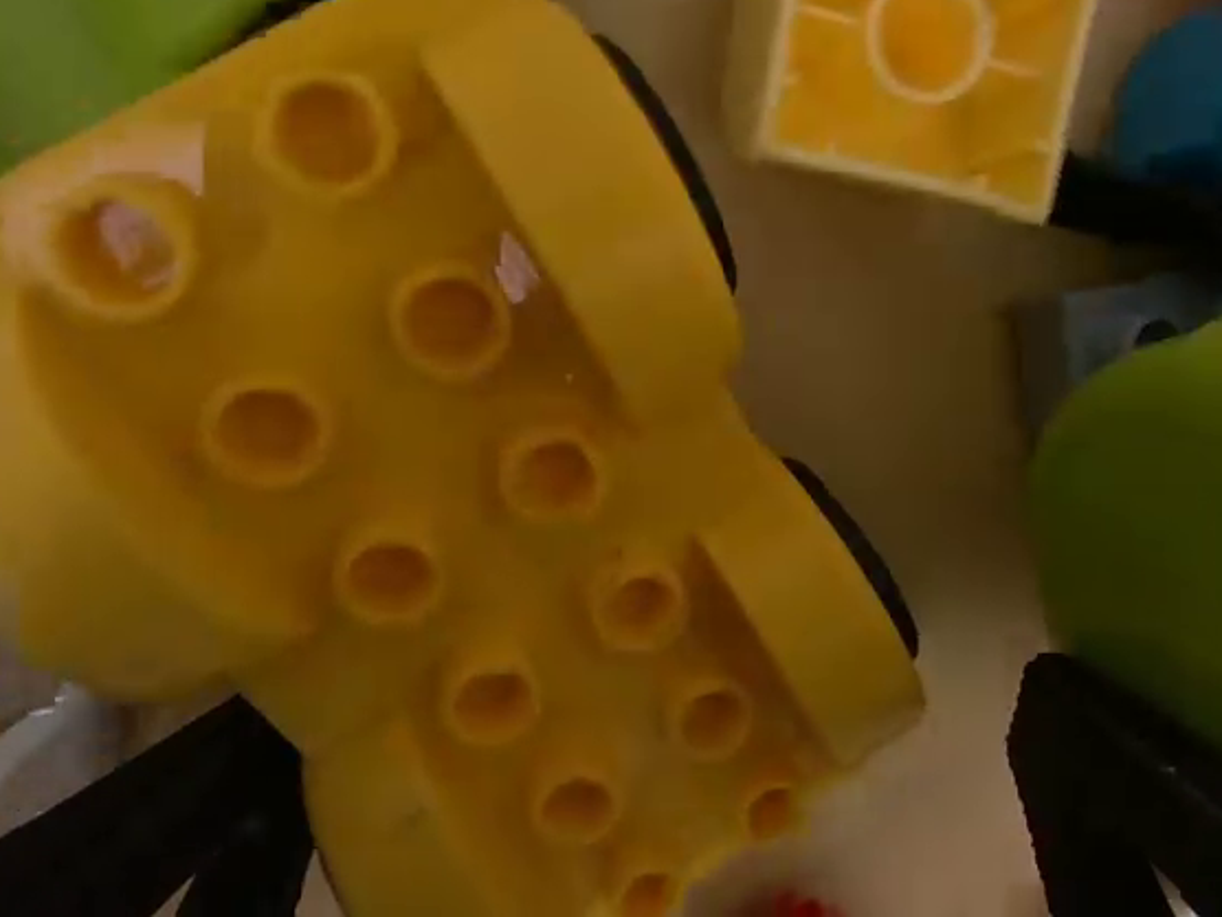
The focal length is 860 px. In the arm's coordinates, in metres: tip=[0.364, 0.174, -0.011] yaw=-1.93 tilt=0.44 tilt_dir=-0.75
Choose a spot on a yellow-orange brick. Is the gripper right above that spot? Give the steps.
Yellow-orange brick: pixel (928, 27)
Where the gripper would land: (675, 709)
Gap right in the picture: about 0.027 m
Gap up in the picture: about 0.073 m
Picture right, in the arm's axes = (cos(yaw), sin(yaw)) = (cos(-1.93), sin(-1.93)) = (-0.352, -0.936)
Picture up, in the arm's axes = (-sin(yaw), cos(yaw)) = (0.936, -0.352)
Move = gap right * picture right + gap up * picture up = 0.027 * (-0.352, -0.936) + 0.073 * (0.936, -0.352) = (0.059, -0.051) m
New position = tip + move = (0.364, 0.174) + (0.059, -0.051) = (0.423, 0.123) m
Length of the move = sqrt(0.059^2 + (-0.051)^2) = 0.078 m
Lined up (within 0.02 m)? 0.078 >= 0.02, so no
